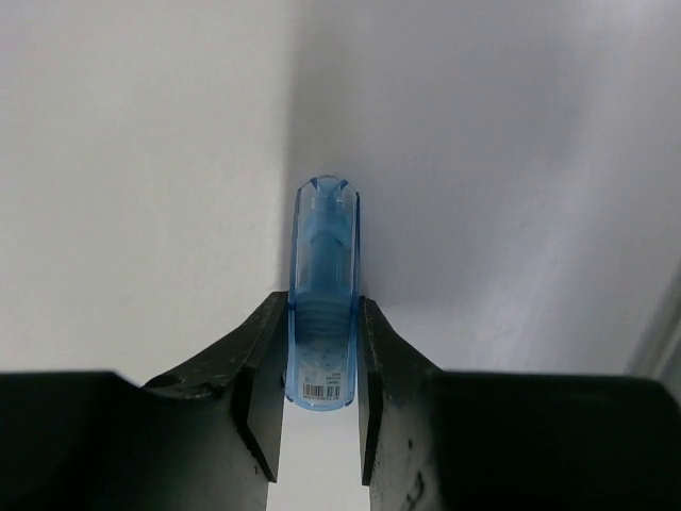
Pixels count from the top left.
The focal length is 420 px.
(1) The spot at pixel (256, 269) is how far from the camera? Reply in plain English.
Solution: Somewhere near 15.8 cm.
(2) Please verify whether the lens is less than 31 cm from the spot at pixel (315, 349).
Solution: yes
(3) Let me know the depth of the spot at pixel (229, 64). Reply in plain English.
Solution: 13.2 cm from the camera.
(4) What distance is the spot at pixel (334, 210) from the camera at? Reply in plain English.
Solution: The depth is 13.4 cm.
(5) How far does the spot at pixel (350, 289) lie from the point of view of this shot? Reply in plain English.
Solution: Its depth is about 13.7 cm.
